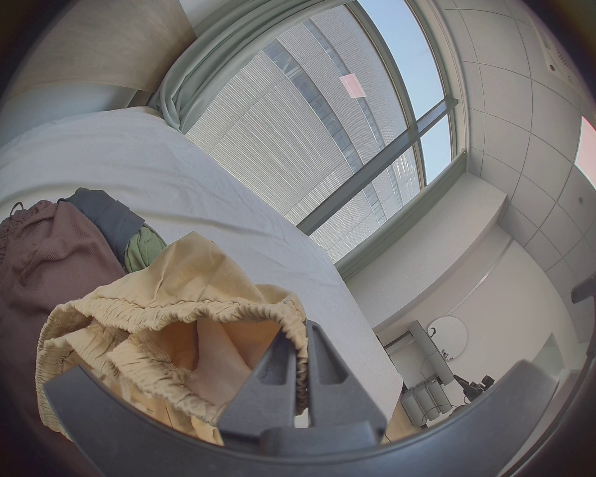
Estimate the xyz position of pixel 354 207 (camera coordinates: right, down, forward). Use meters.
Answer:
(0.631, -0.337, 1.668)

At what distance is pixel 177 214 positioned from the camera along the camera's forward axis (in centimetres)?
36.2

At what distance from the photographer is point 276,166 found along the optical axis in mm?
1228

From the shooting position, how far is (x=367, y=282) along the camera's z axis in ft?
6.79

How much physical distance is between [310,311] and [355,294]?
5.754 ft

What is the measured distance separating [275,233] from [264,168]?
2.037 feet

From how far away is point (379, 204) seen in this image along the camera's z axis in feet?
5.80

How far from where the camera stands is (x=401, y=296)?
173.9cm

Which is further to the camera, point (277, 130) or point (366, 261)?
point (366, 261)

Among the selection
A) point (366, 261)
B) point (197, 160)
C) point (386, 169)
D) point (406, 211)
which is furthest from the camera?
point (366, 261)

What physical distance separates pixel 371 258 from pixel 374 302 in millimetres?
596

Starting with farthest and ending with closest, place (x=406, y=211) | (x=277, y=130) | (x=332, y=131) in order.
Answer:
(x=406, y=211) > (x=332, y=131) > (x=277, y=130)

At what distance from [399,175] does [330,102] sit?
46.41 inches

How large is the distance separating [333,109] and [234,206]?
3.660ft

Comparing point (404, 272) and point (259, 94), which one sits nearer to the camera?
point (259, 94)

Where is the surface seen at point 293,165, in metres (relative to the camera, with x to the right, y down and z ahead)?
(-0.028, -0.605, 1.266)

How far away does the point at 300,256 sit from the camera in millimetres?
968

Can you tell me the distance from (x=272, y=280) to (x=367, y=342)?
74.6 centimetres

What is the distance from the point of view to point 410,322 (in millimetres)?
1912

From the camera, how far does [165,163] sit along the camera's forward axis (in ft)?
1.44

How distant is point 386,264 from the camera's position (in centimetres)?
202.1

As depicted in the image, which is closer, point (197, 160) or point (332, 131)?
point (197, 160)

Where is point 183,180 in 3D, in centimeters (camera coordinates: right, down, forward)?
(-39.8, -20.3, 47.7)
